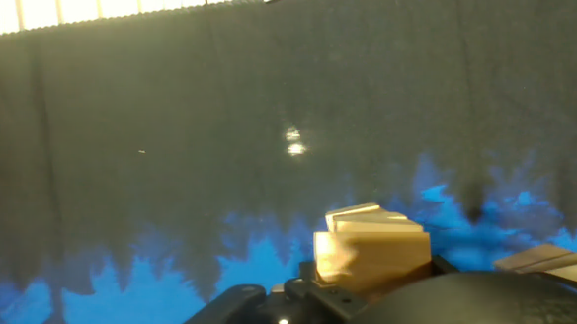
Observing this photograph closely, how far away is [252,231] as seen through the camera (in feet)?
1.522

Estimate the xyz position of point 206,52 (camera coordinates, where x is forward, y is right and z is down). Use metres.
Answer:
(0.473, -0.087, -0.115)

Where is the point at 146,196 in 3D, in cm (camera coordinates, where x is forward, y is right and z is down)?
(47.2, -14.9, 3.6)

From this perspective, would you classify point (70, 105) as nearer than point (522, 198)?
No

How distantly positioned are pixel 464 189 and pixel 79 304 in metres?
0.416

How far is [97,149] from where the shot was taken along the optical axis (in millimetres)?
477

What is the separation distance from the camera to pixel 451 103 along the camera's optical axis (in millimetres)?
455

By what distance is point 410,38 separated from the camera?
46.0cm

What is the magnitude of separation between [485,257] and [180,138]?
0.336 metres

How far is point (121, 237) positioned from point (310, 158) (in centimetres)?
21.5

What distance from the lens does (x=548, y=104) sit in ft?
1.473

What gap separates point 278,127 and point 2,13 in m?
0.325

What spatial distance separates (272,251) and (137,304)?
0.150 metres

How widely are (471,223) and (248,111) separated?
25.6cm

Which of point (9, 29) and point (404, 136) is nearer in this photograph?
point (404, 136)

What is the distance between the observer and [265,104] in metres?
0.468

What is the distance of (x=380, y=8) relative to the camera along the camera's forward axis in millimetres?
463

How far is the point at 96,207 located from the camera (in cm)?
47.4

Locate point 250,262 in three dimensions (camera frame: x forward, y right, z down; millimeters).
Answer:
(463, -39, 104)

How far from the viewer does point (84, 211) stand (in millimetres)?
475
